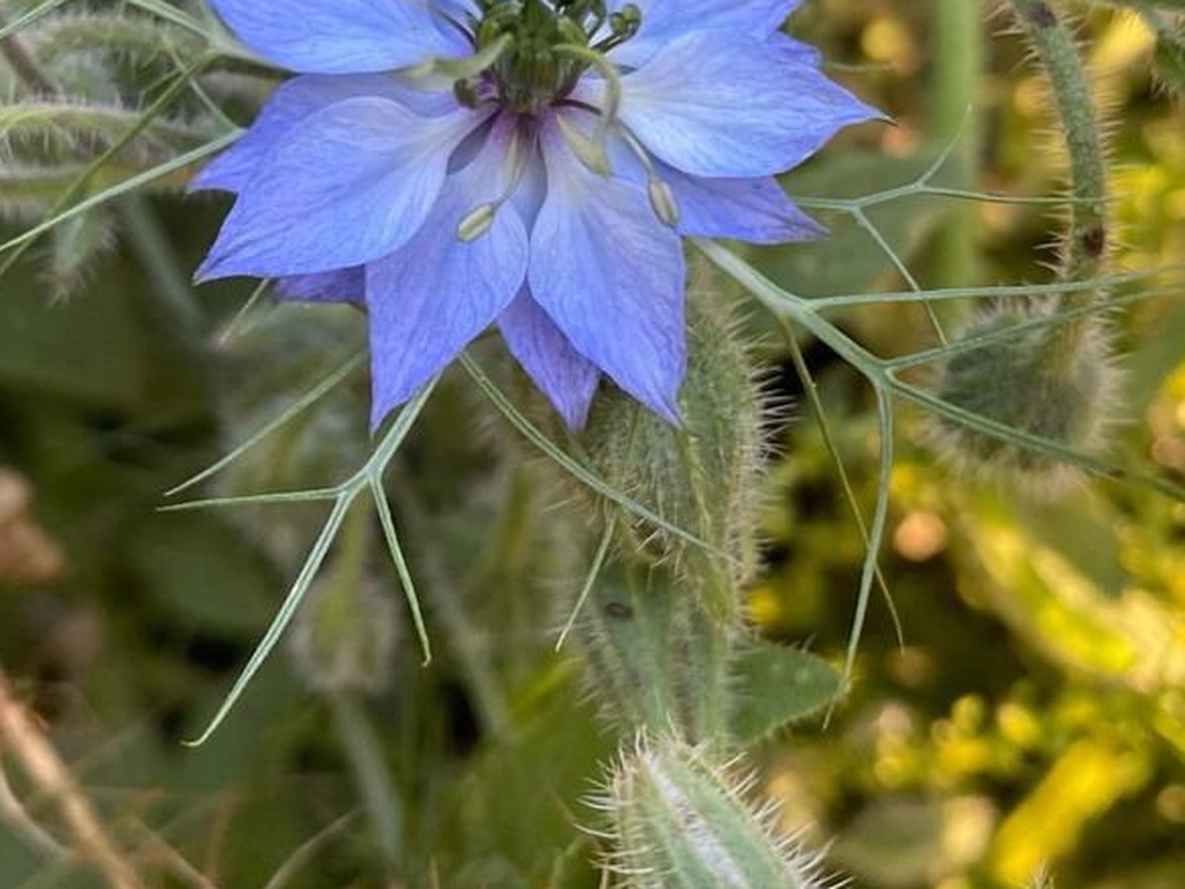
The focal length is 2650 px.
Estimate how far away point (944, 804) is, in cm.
22.3
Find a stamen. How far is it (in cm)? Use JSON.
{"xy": [653, 182], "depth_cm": 14.8}
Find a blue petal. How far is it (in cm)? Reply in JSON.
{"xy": [610, 275], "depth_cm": 15.1}
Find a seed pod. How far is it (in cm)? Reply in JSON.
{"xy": [1029, 389], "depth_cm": 17.4}
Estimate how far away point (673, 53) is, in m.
0.154
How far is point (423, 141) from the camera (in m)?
0.156
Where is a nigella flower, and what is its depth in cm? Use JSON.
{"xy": [513, 100], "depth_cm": 15.8}
